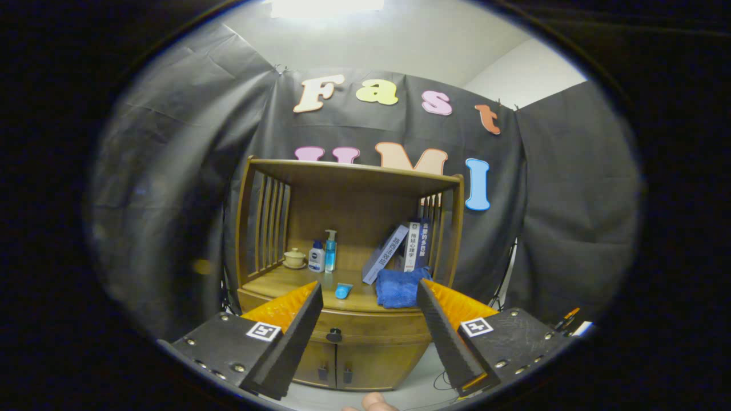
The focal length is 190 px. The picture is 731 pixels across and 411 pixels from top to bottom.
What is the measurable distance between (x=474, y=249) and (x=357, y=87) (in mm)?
1201

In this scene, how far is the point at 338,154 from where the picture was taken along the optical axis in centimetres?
80.5

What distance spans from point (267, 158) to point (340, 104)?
0.487 m

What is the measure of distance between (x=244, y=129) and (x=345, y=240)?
0.818 m

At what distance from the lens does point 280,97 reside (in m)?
0.780

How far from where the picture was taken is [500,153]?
2.882ft

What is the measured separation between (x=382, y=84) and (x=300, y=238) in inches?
41.69

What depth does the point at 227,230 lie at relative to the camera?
0.722m

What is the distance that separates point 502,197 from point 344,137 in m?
0.914

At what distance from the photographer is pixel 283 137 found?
0.794 meters

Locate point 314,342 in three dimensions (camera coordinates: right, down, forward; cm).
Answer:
(-15.5, 41.2, 37.8)

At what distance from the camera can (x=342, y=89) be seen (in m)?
0.821

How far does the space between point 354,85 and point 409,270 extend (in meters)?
1.105

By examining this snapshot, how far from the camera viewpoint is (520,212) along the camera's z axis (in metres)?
0.888

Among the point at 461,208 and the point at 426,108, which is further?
the point at 426,108

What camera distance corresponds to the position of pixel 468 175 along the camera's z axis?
0.854 metres

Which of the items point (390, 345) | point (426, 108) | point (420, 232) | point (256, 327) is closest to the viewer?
point (256, 327)

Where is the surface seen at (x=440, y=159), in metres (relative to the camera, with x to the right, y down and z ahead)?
(0.340, -0.301, 0.837)

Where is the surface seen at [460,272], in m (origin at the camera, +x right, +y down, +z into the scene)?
(0.458, 0.346, 0.836)

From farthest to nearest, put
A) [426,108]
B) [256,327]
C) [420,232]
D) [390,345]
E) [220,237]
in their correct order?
[426,108], [220,237], [420,232], [390,345], [256,327]

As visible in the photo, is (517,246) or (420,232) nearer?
(420,232)

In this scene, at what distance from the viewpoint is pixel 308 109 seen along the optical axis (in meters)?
0.805
